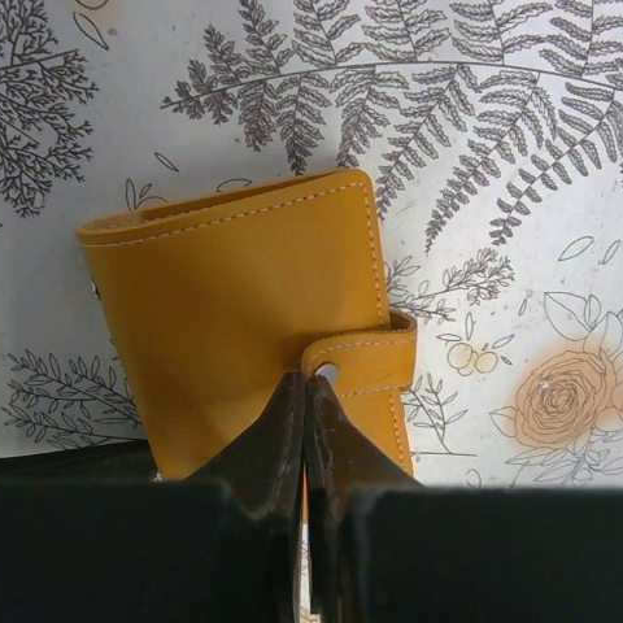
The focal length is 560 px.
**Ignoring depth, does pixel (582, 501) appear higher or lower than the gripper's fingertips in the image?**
lower

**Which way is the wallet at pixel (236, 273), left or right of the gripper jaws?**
left

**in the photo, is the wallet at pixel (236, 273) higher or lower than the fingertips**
higher

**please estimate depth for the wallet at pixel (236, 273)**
145 mm

